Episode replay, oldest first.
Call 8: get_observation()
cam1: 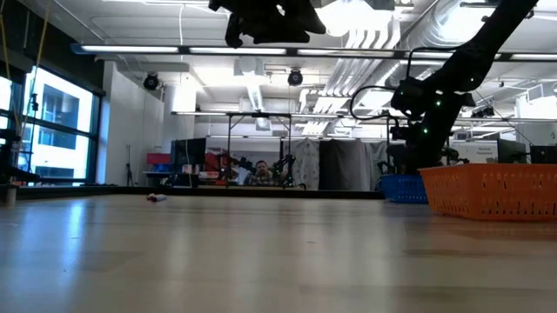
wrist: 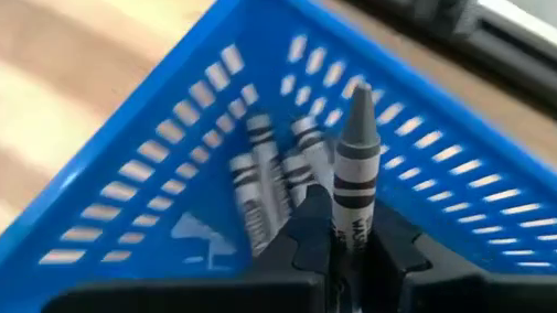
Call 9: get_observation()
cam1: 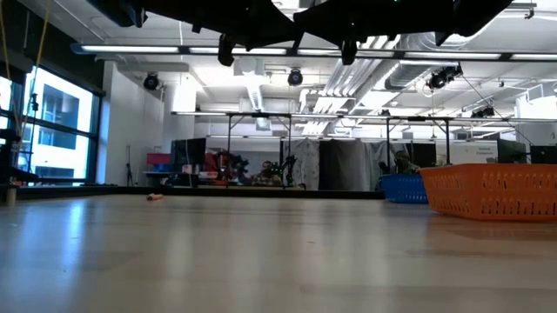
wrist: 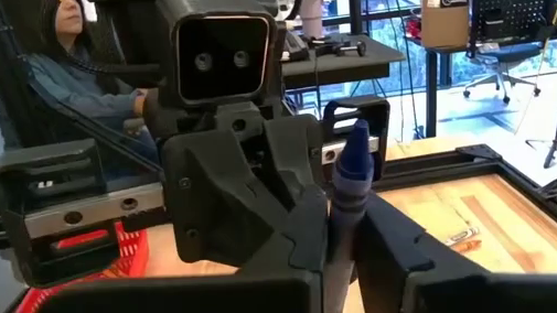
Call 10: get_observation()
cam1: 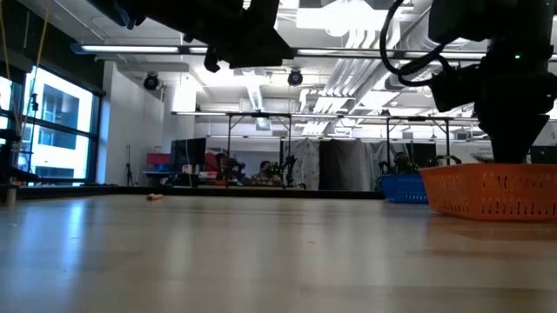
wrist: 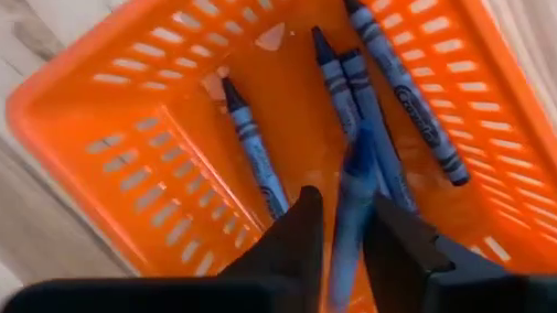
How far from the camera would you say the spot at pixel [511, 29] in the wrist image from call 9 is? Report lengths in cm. 187.5 cm
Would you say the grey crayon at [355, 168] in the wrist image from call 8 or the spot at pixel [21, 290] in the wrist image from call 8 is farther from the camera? the spot at pixel [21, 290] in the wrist image from call 8
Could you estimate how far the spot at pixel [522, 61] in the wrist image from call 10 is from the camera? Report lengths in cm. 13.3 cm
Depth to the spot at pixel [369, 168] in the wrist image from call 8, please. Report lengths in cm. 6.3 cm
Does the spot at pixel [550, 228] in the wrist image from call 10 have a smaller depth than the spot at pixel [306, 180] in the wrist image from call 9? yes
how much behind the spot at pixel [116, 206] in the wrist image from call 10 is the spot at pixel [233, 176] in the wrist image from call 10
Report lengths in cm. 4.7 cm
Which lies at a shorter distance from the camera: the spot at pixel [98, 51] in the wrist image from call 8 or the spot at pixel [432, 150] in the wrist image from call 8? the spot at pixel [432, 150] in the wrist image from call 8
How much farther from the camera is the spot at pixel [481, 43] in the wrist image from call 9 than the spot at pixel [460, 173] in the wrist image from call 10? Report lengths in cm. 179.4 cm
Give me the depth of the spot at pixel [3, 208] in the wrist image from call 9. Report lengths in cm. 13.8 cm
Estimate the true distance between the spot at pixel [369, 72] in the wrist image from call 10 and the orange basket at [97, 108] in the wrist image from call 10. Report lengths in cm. 9.5 cm
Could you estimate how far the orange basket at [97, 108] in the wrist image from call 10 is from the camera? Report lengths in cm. 11.6 cm
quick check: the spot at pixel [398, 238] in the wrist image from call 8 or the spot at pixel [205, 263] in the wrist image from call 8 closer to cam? the spot at pixel [398, 238] in the wrist image from call 8
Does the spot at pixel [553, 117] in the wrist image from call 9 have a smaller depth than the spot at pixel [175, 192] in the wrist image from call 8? no
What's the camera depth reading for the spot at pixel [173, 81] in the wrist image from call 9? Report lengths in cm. 16.9 cm
